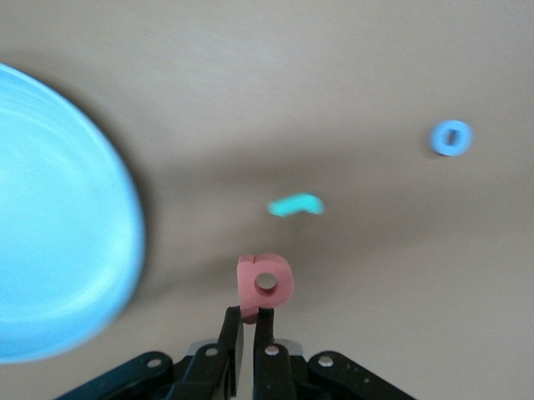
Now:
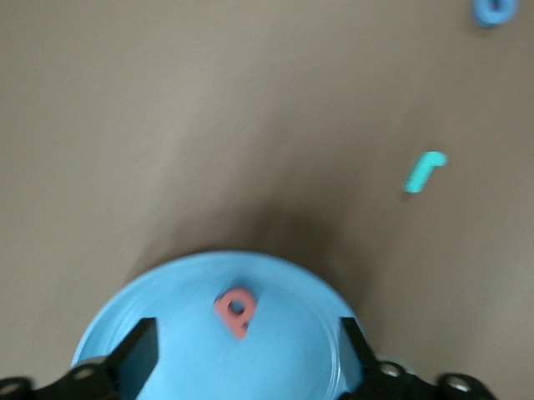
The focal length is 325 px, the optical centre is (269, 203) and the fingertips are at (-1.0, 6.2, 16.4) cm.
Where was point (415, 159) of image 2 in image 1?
[297, 192]
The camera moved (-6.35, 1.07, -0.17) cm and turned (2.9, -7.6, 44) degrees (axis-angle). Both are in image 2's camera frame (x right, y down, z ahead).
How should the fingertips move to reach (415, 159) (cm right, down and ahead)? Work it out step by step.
Same point in image 1: (297, 192)
Lens distortion: small
With the camera's turn undone = (297, 192) rotated by (-2.9, 7.6, -44) degrees = (327, 174)
Parallax in x = 327 - 415 = -88 px
Pixels from centre = 327 - 269 = 58 px
Depth = (focal length * move right - pixels from centre * move ahead) / parallax = (325 * (-6.35) - 58 * (-0.17)) / (-88) = (-2063.75 - (-9.86)) / (-88) = -2053.89 / (-88) = 23.3 cm
Right of the camera = (x - centre x) * depth / focal length = (415 - 269) * 23.3 / 325 = 10.5 cm
Down from the camera = (y - centre y) * depth / focal length = (159 - 203) * 23.3 / 325 = -3.2 cm
From the fingertips = (right, down, depth) - fingertips = (10.5, -3.2, 23.3) - (-1.0, 6.2, 16.4) = (11.5, -9.4, 6.9) cm
If I closed now, would that point be between the fingertips? no
